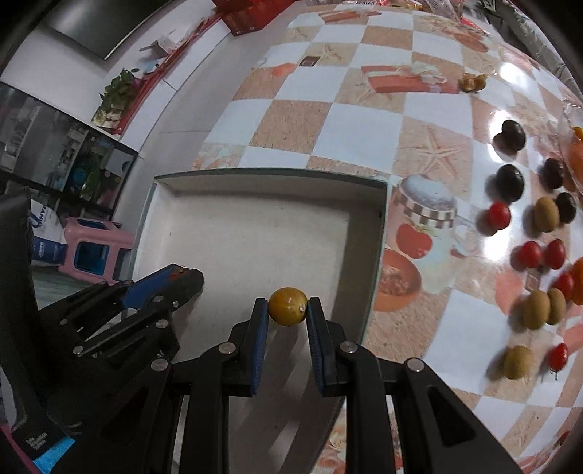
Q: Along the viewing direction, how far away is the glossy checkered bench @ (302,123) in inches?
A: 7.1 inches.
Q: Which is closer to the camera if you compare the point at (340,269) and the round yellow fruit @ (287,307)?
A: The round yellow fruit @ (287,307).
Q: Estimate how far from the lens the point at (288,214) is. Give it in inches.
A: 6.5 inches.
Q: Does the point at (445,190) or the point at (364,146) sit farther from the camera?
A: The point at (364,146).
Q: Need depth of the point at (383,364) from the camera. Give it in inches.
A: 2.8 inches.
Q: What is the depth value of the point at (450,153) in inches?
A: 5.1 inches.
